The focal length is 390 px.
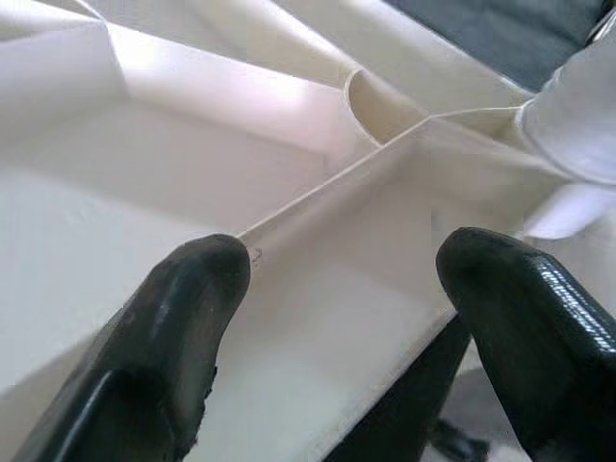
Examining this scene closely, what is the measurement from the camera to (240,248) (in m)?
0.10

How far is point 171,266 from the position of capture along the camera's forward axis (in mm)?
73

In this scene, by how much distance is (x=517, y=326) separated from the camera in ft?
0.23

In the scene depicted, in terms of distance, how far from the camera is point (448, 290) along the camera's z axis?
0.319 ft

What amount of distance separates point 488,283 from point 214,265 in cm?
5.5

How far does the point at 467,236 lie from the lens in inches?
3.56

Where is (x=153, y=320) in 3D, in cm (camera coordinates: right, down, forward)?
(-2.5, 1.4, 6.0)

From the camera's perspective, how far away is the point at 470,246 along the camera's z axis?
0.09m

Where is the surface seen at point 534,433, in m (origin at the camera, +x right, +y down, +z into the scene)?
(0.037, 0.034, 0.066)

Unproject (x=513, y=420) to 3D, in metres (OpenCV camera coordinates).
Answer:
(0.037, 0.035, 0.073)

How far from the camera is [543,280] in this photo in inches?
2.71

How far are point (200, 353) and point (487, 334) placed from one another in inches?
2.20

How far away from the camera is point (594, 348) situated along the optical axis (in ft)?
0.24

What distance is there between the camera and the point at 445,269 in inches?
3.80
